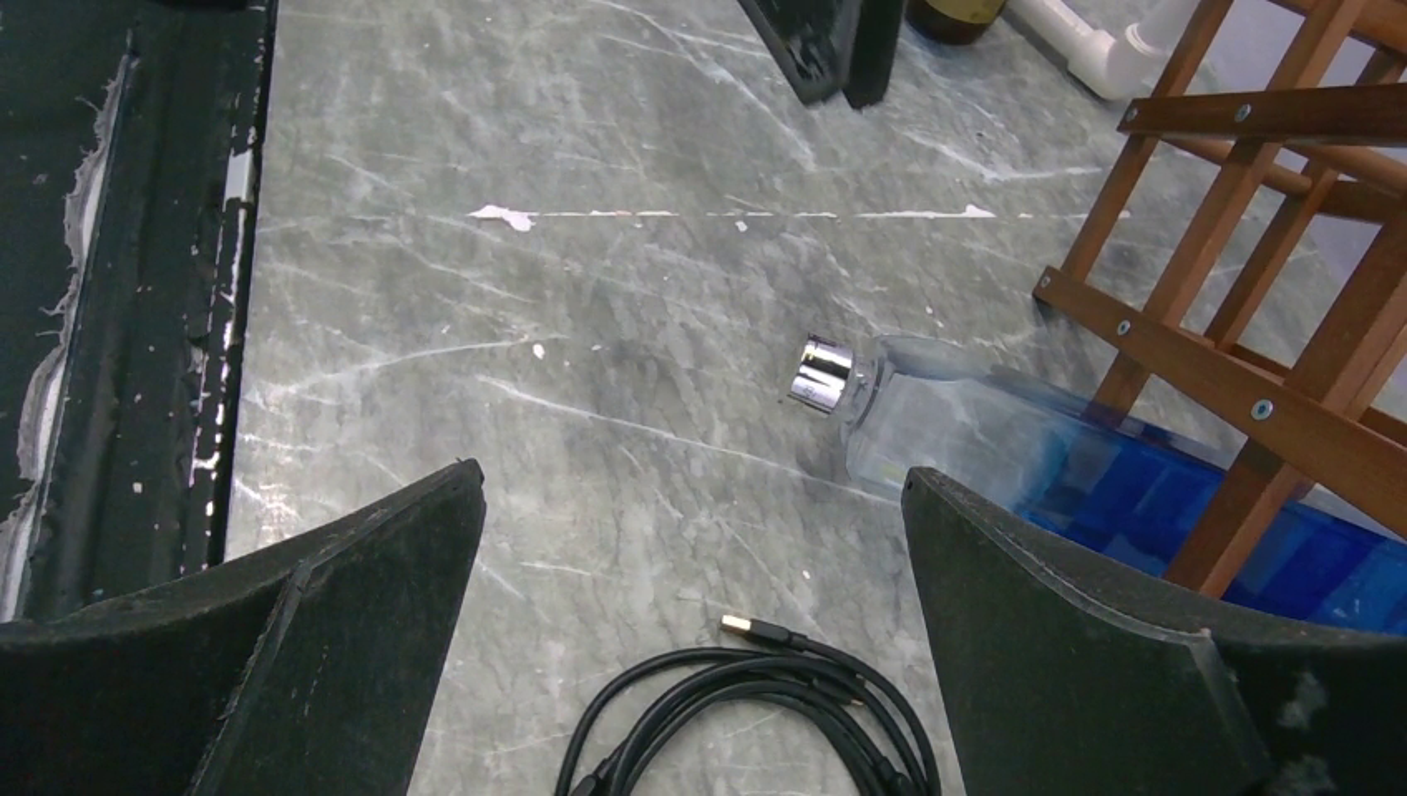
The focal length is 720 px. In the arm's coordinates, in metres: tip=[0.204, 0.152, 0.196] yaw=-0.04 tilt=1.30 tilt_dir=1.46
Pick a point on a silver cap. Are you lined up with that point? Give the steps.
Silver cap: at (828, 360)
Spot straight below the gripper: (609, 611)
Error right in the image ≈ 0.077 m
Error up in the image ≈ 0.091 m
Image right, in the arm's axes = (cos(yaw), sin(yaw)) = (cos(-0.04), sin(-0.04)) = (0.999, -0.040)
Image up, in the arm's axes = (-sin(yaw), cos(yaw)) = (0.040, 0.999)
Move = error right · image right + error up · image up = 0.077 · (0.999, -0.040) + 0.091 · (0.040, 0.999) = (0.081, 0.088) m
Goal = tip + move = (0.204, 0.152) + (0.081, 0.088) = (0.285, 0.240) m
Distance to move = √(0.081² + 0.088²) = 0.120 m
Lined up (within 0.02 m)? 0.120 ≥ 0.02, so no
